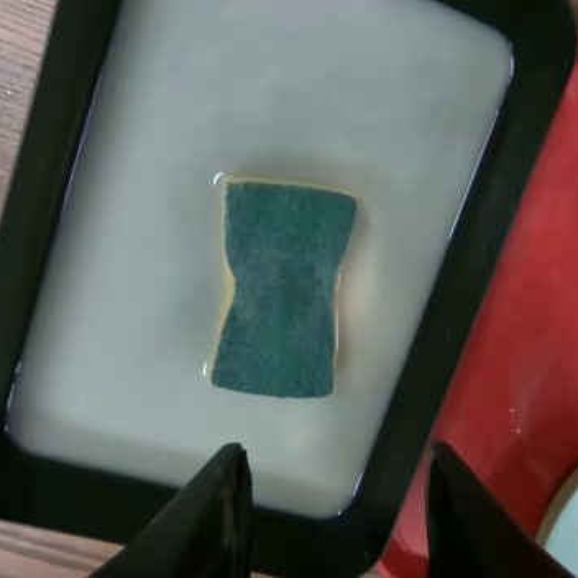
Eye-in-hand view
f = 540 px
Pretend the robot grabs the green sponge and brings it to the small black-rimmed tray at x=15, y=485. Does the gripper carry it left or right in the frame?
Left.
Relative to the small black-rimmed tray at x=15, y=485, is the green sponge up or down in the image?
Up.
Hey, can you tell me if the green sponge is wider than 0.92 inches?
Yes.
